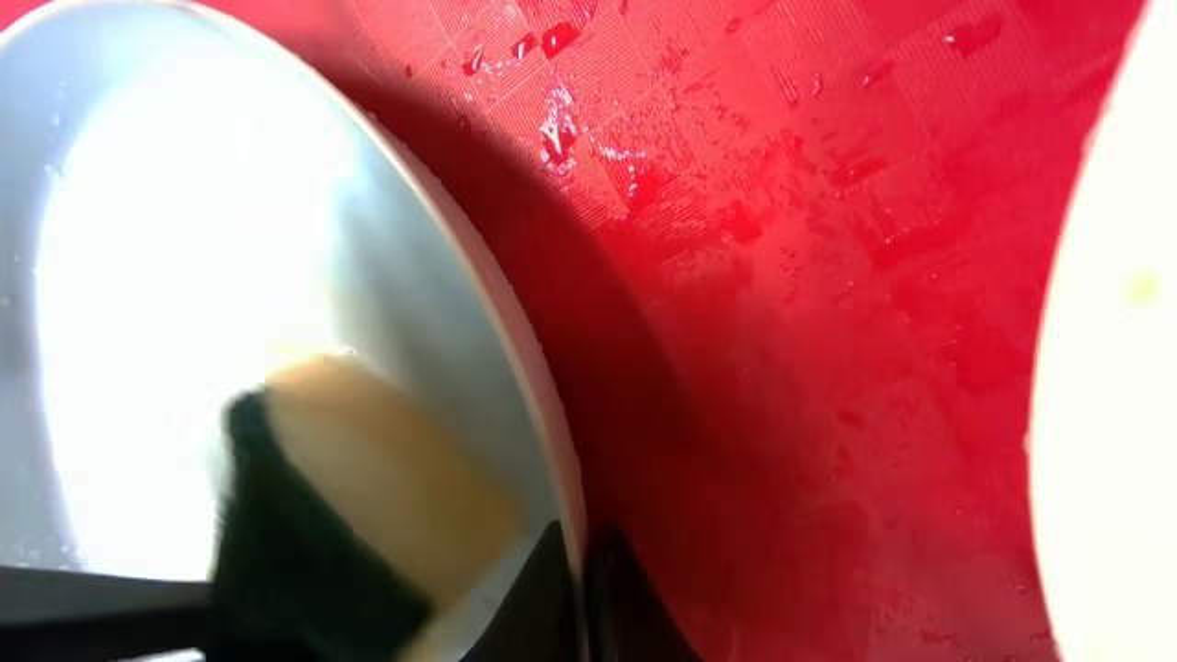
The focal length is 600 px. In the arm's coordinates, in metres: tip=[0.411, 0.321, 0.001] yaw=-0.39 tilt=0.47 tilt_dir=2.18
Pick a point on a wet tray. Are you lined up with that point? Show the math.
Wet tray: at (791, 276)
Where the gripper would land: (594, 532)
Gap right in the image ≈ 0.029 m
Gap up in the image ≈ 0.043 m
Image right, in the arm's axes = (cos(yaw), sin(yaw)) = (cos(-0.39), sin(-0.39)) = (0.925, -0.380)
Image up, in the arm's axes = (-sin(yaw), cos(yaw)) = (0.380, 0.925)
Move = gap right * image right + gap up * image up = 0.029 * (0.925, -0.380) + 0.043 * (0.380, 0.925) = (0.043, 0.029) m
Goal = tip + move = (0.411, 0.321) + (0.043, 0.029) = (0.454, 0.350) m
Length of the move = sqrt(0.043^2 + 0.029^2) = 0.052 m
Lined up (within 0.02 m)? 0.052 >= 0.02, so no
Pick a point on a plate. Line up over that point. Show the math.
Plate: at (201, 239)
Where the gripper would land: (594, 532)
Gap right in the image ≈ -0.086 m
Gap up in the image ≈ 0.047 m
Image right, in the arm's axes = (cos(yaw), sin(yaw)) = (cos(-0.39), sin(-0.39)) = (0.925, -0.380)
Image up, in the arm's axes = (-sin(yaw), cos(yaw)) = (0.380, 0.925)
Move = gap right * image right + gap up * image up = -0.086 * (0.925, -0.380) + 0.047 * (0.380, 0.925) = (-0.062, 0.076) m
Goal = tip + move = (0.411, 0.321) + (-0.062, 0.076) = (0.349, 0.397) m
Length of the move = sqrt((-0.062)^2 + 0.076^2) = 0.098 m
Already lined up (within 0.02 m)? 0.098 >= 0.02, so no
